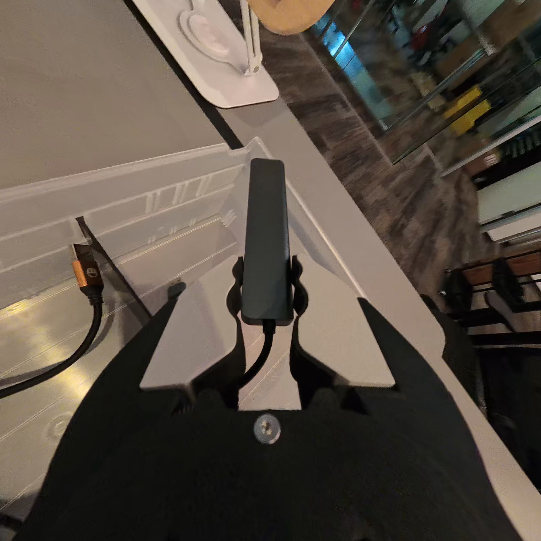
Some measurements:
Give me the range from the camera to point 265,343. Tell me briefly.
The estimated depth of point 265,343 from the camera is 0.119 meters.
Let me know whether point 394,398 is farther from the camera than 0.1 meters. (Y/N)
N
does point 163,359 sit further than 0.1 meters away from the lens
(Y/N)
N
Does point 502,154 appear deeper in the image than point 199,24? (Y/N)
Y
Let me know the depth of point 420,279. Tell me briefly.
The distance between the lens and point 420,279 is 1.903 meters.
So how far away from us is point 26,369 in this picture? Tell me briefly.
Point 26,369 has a depth from the camera of 0.156 meters.
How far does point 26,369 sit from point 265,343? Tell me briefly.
Measured in 3D, the distance from point 265,343 to point 26,369 is 0.171 meters.
